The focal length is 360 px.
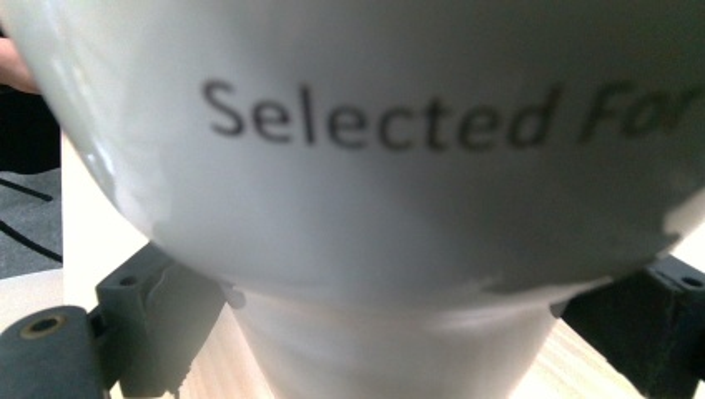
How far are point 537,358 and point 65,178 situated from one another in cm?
39.9

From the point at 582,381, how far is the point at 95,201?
0.355 meters

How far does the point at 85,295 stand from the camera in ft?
0.726

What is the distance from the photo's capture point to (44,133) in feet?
4.054

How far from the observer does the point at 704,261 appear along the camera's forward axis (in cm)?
21.6

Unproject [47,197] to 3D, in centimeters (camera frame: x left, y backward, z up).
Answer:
(120.0, -141.3, 0.8)

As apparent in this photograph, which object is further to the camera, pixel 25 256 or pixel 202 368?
pixel 25 256

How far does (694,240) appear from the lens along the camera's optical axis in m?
0.229

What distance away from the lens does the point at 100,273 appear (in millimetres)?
235

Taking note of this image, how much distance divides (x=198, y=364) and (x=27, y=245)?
1.890 ft

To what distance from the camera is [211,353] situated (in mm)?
187

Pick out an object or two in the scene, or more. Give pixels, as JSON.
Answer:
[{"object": "close white tumbler", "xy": [358, 167]}]

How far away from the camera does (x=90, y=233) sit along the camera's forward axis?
267 millimetres

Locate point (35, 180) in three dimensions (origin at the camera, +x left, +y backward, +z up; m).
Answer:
(1.345, -1.526, 0.080)

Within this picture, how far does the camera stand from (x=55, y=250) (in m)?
1.187

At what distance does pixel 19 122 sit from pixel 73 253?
1321 mm
